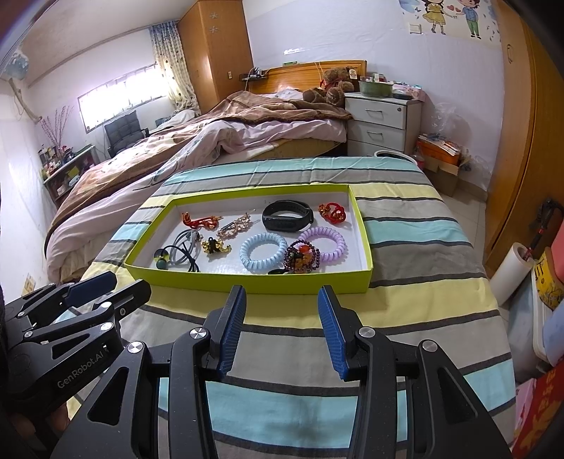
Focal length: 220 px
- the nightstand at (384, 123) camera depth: 0.997 metres
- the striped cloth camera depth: 0.127 metres
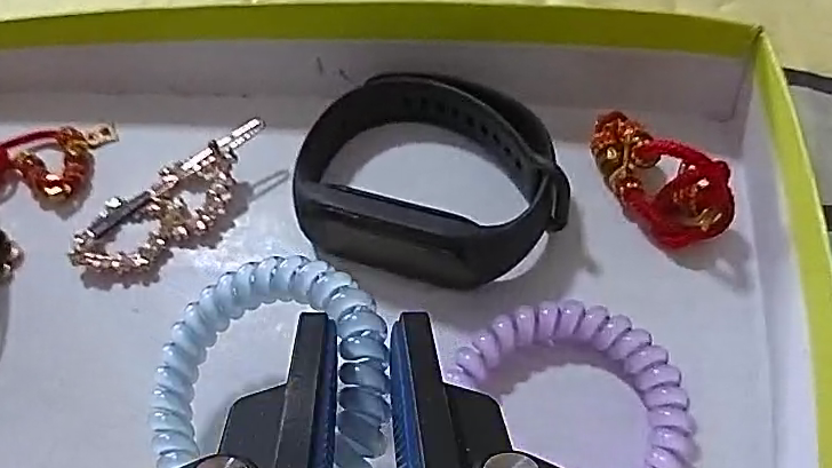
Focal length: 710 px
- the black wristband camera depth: 0.151 metres
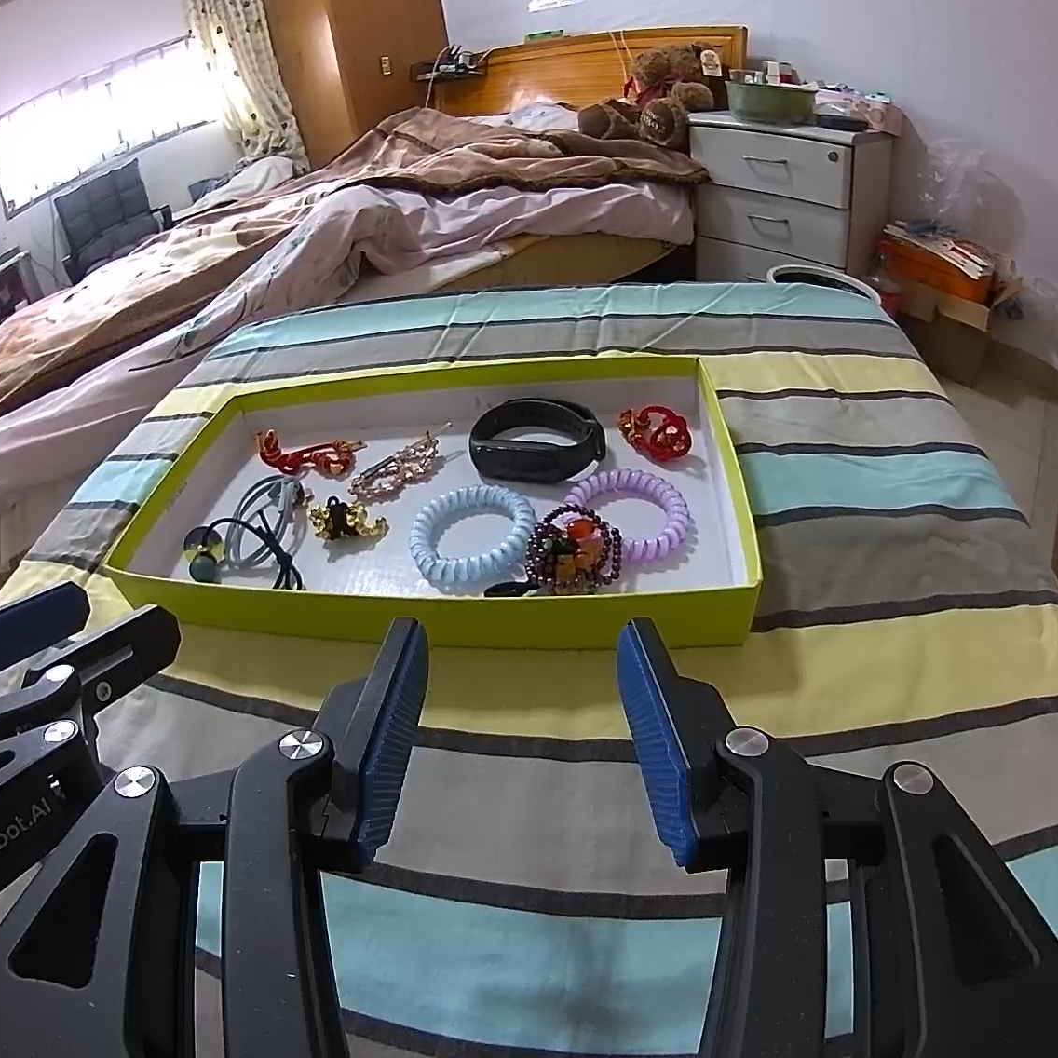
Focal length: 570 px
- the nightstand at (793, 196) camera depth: 1.005 metres
